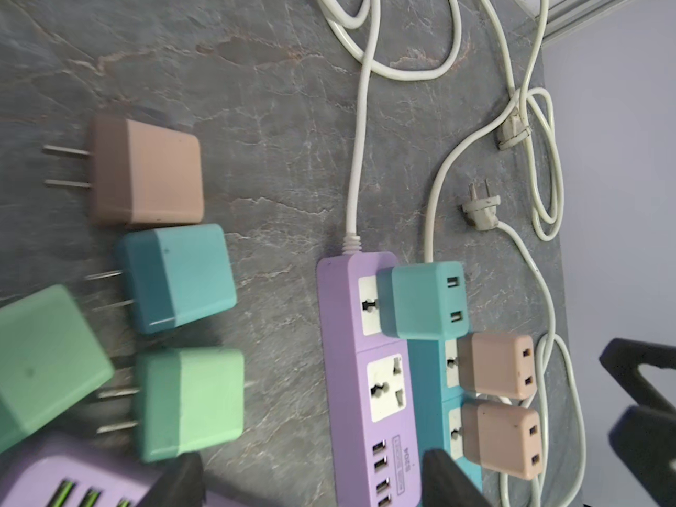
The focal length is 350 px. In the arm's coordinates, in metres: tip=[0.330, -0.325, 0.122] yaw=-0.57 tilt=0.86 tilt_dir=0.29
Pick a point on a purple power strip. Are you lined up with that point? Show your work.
Purple power strip: pixel (378, 476)
Spot straight below the gripper: (193, 418)
Offset right in the image ≈ 0.114 m
Offset up in the image ≈ -0.047 m
Image right, in the arm's axes = (cos(yaw), sin(yaw)) = (cos(-0.57), sin(-0.57)) = (0.842, -0.540)
Image up, in the arm's axes = (-sin(yaw), cos(yaw)) = (0.540, 0.842)
Move = offset right × image right + offset up × image up = 0.114 × (0.842, -0.540) + (-0.047) × (0.540, 0.842) = (0.071, -0.101) m
Target = tip + move = (0.330, -0.325) + (0.071, -0.101) = (0.401, -0.426) m
Distance to move = √(0.071² + (-0.101)²) = 0.123 m
Lined up (within 0.02 m)? 0.123 ≥ 0.02, so no
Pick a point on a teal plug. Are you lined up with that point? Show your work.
Teal plug: pixel (423, 291)
Spot straight below the gripper: (193, 418)
Offset right in the image ≈ 0.114 m
Offset up in the image ≈ 0.056 m
Image right, in the arm's axes = (cos(yaw), sin(yaw)) = (cos(-0.57), sin(-0.57)) = (0.842, -0.540)
Image up, in the arm's axes = (-sin(yaw), cos(yaw)) = (0.540, 0.842)
Move = offset right × image right + offset up × image up = 0.114 × (0.842, -0.540) + 0.056 × (0.540, 0.842) = (0.126, -0.014) m
Target = tip + move = (0.330, -0.325) + (0.126, -0.014) = (0.456, -0.339) m
Distance to move = √(0.126² + (-0.014)²) = 0.127 m
Lined up (within 0.02 m)? 0.127 ≥ 0.02, so no
